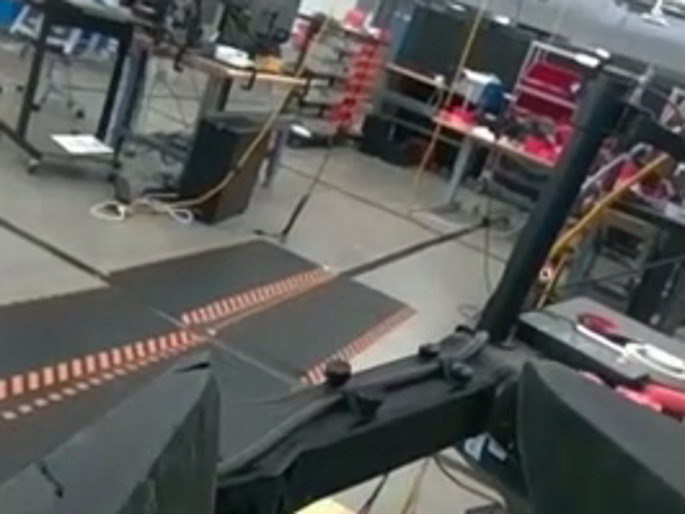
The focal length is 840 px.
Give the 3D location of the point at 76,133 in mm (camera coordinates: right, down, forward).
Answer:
(-1503, -699, 4627)

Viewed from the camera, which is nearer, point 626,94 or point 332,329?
point 626,94

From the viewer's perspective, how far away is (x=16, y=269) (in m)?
3.131

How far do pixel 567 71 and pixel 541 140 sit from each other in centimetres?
45.6

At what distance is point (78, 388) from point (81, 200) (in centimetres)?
176.2

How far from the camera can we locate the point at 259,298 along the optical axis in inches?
145.41

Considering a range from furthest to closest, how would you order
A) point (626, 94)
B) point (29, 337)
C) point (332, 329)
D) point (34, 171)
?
point (34, 171)
point (332, 329)
point (29, 337)
point (626, 94)

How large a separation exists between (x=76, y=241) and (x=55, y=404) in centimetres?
134.3

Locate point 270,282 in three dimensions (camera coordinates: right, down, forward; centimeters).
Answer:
(-34.5, 11.9, 391.1)

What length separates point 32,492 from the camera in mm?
68

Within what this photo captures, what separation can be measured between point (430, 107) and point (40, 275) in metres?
3.234

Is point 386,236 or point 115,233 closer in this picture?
point 115,233

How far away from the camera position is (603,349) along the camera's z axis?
1.282 meters

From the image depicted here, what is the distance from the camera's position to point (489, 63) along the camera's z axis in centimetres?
545.5

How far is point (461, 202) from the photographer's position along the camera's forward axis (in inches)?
237.79

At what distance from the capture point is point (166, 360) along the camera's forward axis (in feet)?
9.432

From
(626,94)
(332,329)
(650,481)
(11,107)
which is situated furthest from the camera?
(11,107)

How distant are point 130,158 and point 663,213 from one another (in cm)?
277.7

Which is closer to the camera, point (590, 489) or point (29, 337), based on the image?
point (590, 489)

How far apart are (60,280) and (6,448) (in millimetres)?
1141

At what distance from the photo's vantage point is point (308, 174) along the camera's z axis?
5.886m

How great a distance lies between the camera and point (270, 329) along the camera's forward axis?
3438mm

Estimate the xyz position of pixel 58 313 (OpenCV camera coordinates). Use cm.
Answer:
(-101.6, 20.2, 293.2)
